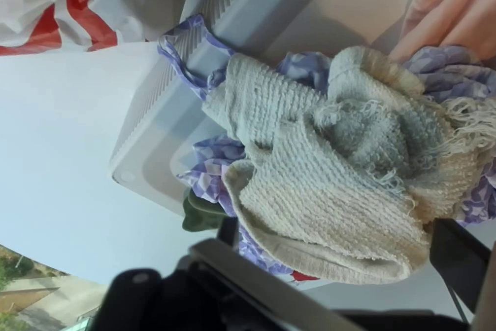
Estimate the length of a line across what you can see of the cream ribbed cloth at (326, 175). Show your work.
True size ~ 15.1 cm
Endpoints: (285, 264), (383, 56)
Apparent size = sqrt((383 - 285)**2 + (264 - 56)**2) = 230 px
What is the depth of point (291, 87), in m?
0.23
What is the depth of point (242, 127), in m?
0.26
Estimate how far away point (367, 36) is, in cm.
29.5
